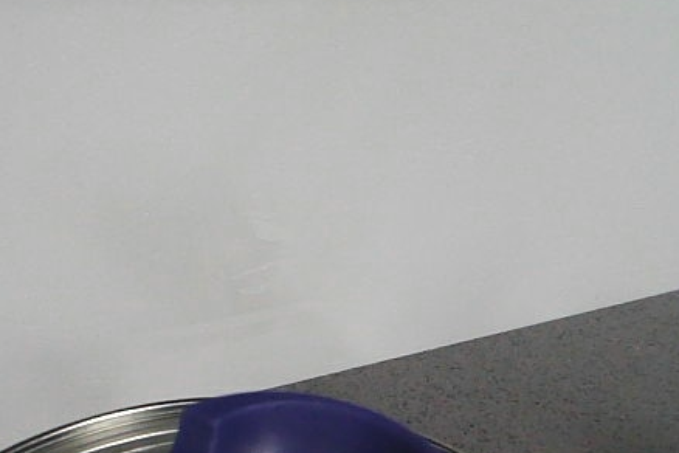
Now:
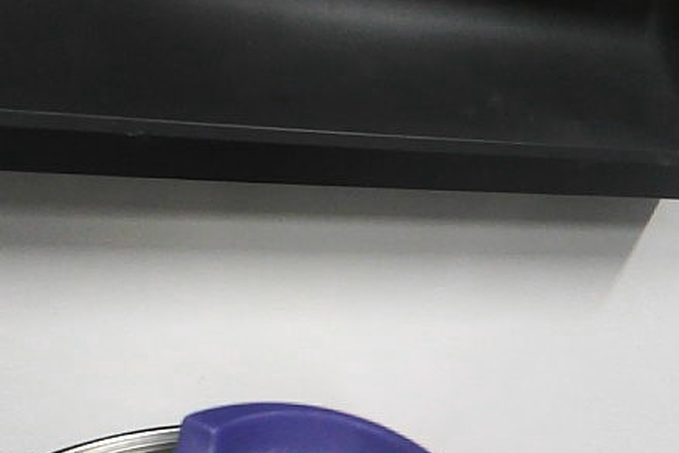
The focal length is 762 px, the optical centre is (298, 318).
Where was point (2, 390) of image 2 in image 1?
out of view
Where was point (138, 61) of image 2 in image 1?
out of view
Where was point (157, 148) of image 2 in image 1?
out of view
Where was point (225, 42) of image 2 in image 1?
out of view
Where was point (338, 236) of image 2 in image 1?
out of view
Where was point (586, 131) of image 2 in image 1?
out of view
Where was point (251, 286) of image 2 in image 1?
out of view
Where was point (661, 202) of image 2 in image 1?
out of view
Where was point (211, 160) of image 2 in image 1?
out of view
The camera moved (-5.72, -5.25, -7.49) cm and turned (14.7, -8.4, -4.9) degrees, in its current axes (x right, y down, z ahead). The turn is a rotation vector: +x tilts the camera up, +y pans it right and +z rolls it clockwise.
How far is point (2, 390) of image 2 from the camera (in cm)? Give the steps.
Same point in image 1: out of view, so can't triangulate
Depth ≈ 37.1 cm
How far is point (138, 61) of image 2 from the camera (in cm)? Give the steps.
Same point in image 1: out of view, so can't triangulate
Depth ≈ 30.3 cm
